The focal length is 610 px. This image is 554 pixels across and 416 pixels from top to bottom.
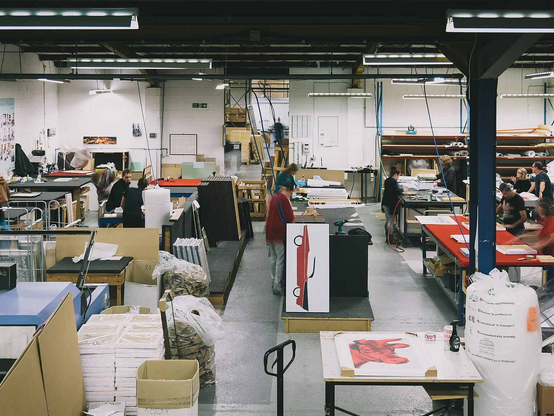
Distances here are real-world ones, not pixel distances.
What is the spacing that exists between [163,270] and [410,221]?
587 centimetres

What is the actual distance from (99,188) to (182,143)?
451 cm

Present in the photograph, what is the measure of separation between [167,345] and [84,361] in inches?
26.4

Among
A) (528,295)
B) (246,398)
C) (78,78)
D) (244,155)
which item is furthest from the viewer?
(244,155)

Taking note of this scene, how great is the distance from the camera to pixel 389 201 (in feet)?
36.3

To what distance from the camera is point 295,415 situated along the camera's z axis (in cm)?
501

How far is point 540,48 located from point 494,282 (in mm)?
9285

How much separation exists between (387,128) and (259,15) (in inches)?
422

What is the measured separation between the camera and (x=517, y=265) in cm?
675

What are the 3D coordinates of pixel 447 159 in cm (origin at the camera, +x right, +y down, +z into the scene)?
(340, -97, 1230)

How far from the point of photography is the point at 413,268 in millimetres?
9596

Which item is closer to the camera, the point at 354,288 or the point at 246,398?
the point at 246,398

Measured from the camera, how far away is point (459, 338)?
4.79 m

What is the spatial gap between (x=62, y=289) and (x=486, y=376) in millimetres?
3082

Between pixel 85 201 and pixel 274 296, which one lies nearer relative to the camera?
pixel 274 296

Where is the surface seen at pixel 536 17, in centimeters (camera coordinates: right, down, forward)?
(186, -136, 444)

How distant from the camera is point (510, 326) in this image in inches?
162

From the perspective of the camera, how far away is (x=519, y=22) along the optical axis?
453 centimetres

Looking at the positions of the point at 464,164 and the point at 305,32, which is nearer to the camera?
the point at 305,32

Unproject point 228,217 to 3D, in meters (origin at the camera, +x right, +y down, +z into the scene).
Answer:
(-0.83, 0.16, 10.51)

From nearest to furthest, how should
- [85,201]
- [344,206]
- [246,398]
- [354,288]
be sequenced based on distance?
[246,398], [354,288], [344,206], [85,201]

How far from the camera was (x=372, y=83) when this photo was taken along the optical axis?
1617 centimetres

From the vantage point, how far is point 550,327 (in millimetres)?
4704
